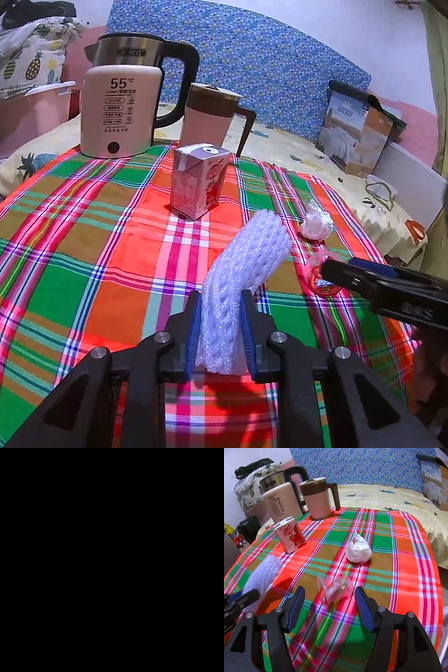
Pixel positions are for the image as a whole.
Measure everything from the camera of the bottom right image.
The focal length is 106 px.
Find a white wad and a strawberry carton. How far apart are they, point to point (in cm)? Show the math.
White wad: at (358, 551), depth: about 15.7 cm
Strawberry carton: at (290, 537), depth: about 22.1 cm
Gap in the image plane: about 13.6 cm
Depth gap = 22.1 - 15.7 = 6.4 cm
Distance = sqrt(gap in the image plane^2 + depth gap^2) = sqrt(13.6^2 + 6.4^2) = 15.0 cm
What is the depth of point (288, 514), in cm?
35.0
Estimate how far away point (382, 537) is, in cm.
21.2
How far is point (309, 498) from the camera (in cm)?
27.8
